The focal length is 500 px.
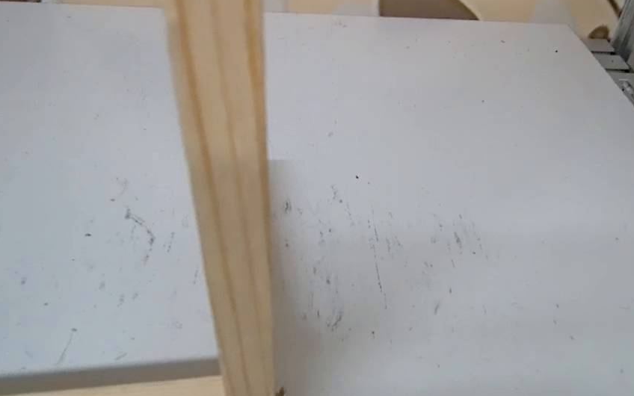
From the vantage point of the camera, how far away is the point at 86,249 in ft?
0.80

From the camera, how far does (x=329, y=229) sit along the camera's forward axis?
10.02 inches

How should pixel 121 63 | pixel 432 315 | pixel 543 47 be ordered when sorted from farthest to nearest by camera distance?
pixel 543 47
pixel 121 63
pixel 432 315

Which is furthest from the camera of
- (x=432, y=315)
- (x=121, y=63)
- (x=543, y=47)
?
(x=543, y=47)

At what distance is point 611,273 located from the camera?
0.779 ft

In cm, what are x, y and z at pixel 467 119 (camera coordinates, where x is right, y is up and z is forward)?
(10.5, 4.9, 33.6)

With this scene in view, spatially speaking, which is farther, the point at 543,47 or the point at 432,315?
the point at 543,47

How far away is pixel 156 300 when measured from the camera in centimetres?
22.4

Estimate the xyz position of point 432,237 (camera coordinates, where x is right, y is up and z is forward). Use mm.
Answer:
(61, -19, 253)

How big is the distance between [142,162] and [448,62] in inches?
9.43

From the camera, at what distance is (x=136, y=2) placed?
0.41 meters

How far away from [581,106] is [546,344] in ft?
0.71

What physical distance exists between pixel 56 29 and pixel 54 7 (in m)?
0.03

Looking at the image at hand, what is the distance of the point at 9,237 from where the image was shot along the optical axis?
0.25 m

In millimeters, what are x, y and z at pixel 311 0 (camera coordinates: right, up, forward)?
(0, 143, 411)

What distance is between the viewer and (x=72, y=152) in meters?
0.30

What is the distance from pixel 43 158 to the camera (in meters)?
0.29

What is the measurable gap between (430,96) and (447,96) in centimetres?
1.3

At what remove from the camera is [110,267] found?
0.779 feet

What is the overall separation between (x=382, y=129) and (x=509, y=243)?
0.365 feet

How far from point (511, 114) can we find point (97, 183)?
0.26m

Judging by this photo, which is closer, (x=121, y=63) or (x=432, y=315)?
(x=432, y=315)
